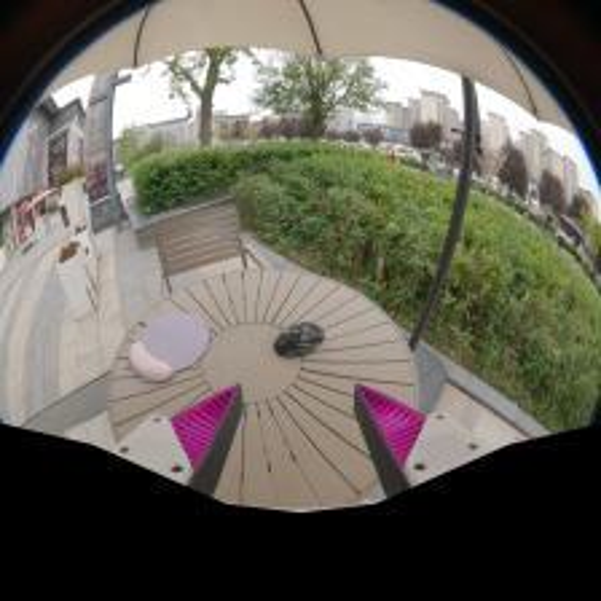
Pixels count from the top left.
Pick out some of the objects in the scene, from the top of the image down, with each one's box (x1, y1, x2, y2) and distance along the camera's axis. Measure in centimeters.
1. green hedge: [129, 142, 386, 212]; 261.4 cm
2. brown wooden chair: [153, 196, 268, 292]; 118.4 cm
3. purple mouse pad: [129, 314, 209, 381]; 55.5 cm

